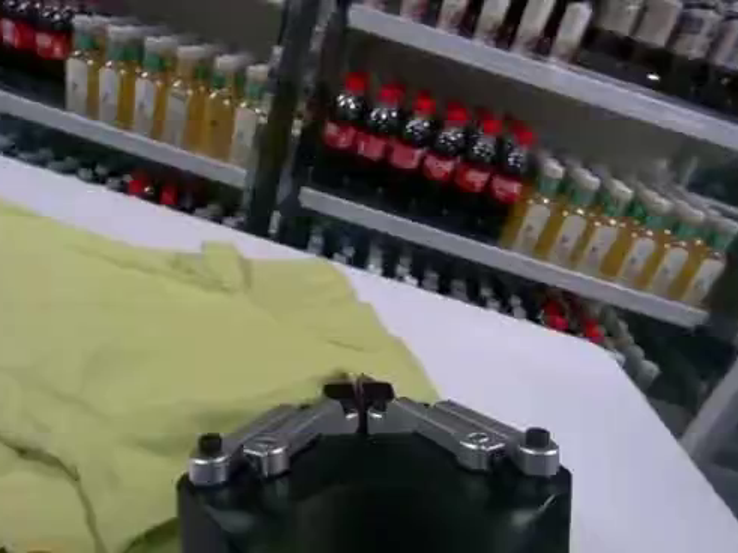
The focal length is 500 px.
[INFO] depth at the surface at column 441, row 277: 1.245 meters.
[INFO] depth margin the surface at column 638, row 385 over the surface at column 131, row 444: 0.886 meters.
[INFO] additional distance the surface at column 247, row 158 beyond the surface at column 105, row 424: 0.775 meters.
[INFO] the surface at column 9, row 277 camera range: 0.337 meters.
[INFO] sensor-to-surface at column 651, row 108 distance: 0.949 meters.
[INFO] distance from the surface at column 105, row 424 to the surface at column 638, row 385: 1.162 meters.
